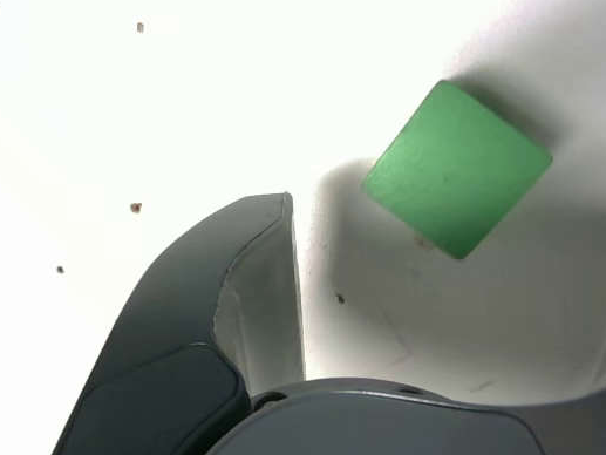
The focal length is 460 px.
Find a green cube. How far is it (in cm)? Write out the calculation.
Position in the image: (456, 170)
Opposite edges: (413, 228), (498, 117)
Size in the image = sqrt((498 - 413)^2 + (228 - 117)^2) = 140 px
Real size: about 4.1 cm
Distance from the camera = focal length * real size / size in the image = 460 * 4.1 / 140 = 13.5 cm
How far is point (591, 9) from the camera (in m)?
0.149
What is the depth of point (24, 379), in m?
0.257
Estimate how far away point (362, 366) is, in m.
0.203
